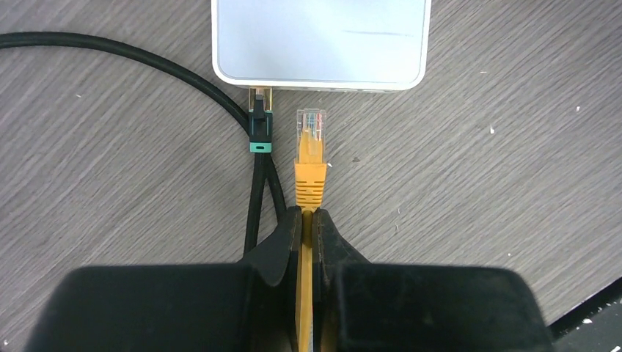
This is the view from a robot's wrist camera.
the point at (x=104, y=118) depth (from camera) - 17.8 cm
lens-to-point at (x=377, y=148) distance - 18.2 cm
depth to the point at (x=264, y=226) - 19.0 cm
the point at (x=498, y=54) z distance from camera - 17.3 cm
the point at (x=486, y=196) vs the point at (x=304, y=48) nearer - the point at (x=304, y=48)
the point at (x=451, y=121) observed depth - 18.0 cm
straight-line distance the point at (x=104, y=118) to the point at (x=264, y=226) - 11.0 cm
